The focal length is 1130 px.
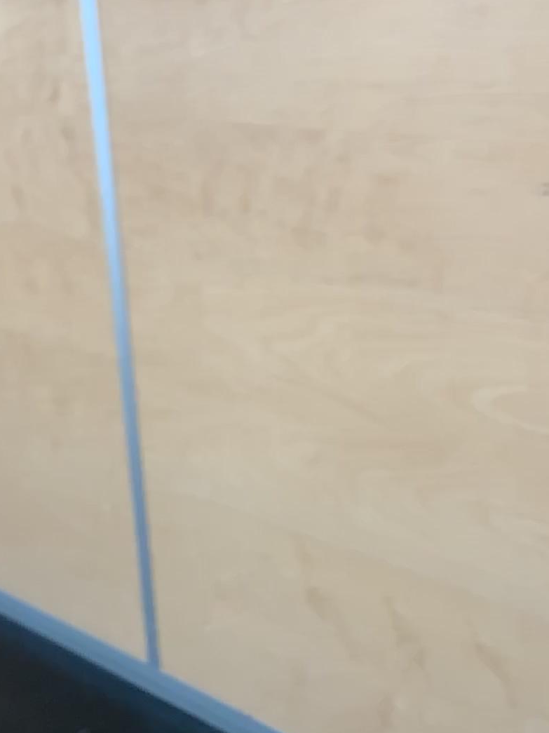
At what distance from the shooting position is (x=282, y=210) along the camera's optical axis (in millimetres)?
1891

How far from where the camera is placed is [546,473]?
67.1 inches

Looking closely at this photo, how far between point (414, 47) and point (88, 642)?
163 centimetres

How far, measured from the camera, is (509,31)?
1.54 m

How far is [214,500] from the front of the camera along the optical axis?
2214mm

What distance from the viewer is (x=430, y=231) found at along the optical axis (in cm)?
172

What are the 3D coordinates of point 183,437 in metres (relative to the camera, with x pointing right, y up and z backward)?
(-0.18, -0.14, -2.22)

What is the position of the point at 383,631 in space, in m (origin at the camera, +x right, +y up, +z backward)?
(0.19, -0.47, -2.01)

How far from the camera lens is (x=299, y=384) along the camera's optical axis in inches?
77.9

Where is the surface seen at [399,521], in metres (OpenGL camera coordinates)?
(0.21, -0.26, -1.92)

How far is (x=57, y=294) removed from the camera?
236cm

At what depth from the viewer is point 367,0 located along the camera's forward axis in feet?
5.48

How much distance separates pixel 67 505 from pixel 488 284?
1250 mm

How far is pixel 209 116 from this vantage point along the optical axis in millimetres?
1939
